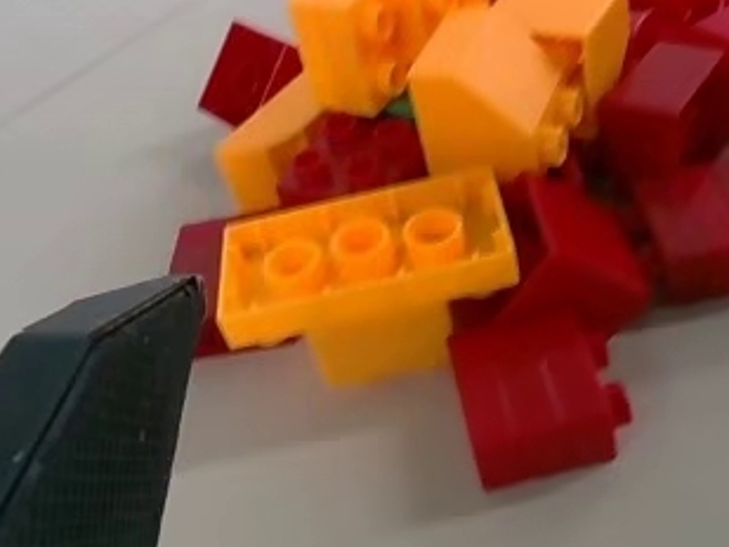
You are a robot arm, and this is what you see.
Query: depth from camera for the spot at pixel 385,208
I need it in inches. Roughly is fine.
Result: Close to 7 in.
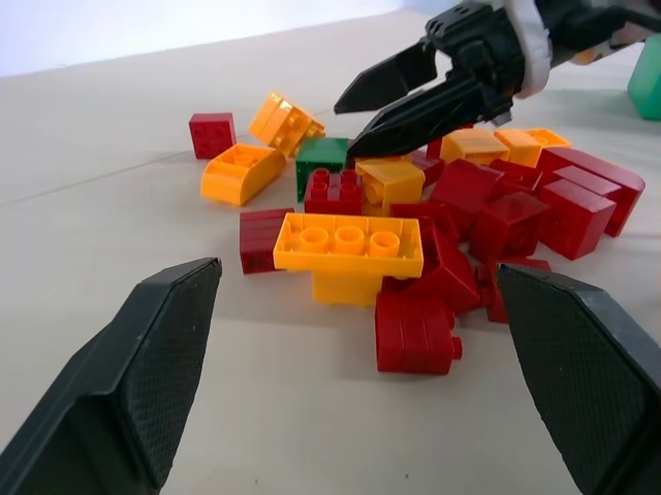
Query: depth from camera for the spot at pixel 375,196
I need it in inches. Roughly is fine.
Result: Close to 9 in.
